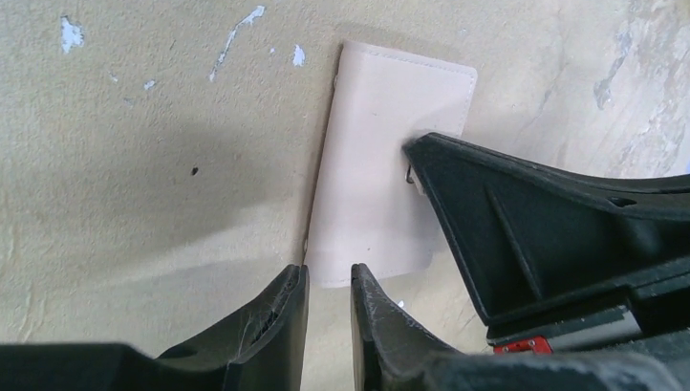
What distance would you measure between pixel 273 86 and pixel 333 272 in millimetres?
90

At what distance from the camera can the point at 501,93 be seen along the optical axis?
0.236 m

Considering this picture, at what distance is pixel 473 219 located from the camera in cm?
16.7

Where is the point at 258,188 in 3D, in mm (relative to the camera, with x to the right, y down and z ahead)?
(-34, -3, 163)

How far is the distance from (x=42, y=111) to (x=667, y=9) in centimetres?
42.6

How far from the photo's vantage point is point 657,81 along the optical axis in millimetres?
374

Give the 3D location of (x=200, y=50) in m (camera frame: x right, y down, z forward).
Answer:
(-0.046, -0.046, 0.132)

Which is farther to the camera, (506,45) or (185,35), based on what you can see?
(506,45)

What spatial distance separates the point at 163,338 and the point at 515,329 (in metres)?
0.137

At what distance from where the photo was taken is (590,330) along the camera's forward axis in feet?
0.448

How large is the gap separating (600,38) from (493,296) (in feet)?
0.731

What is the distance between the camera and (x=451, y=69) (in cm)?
18.9

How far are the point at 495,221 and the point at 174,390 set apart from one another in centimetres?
14.4

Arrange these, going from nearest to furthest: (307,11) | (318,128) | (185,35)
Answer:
1. (185,35)
2. (307,11)
3. (318,128)

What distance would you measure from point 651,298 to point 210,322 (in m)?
0.166

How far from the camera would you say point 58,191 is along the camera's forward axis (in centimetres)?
12.2

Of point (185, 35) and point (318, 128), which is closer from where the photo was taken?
point (185, 35)

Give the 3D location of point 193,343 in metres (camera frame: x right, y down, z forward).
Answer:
(-0.029, 0.028, 0.077)

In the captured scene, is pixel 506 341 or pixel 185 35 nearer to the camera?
pixel 185 35

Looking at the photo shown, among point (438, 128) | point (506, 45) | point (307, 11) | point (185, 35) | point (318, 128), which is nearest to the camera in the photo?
point (185, 35)

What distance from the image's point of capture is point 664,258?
0.430 ft

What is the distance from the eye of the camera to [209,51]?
134 millimetres

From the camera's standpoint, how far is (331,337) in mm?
226
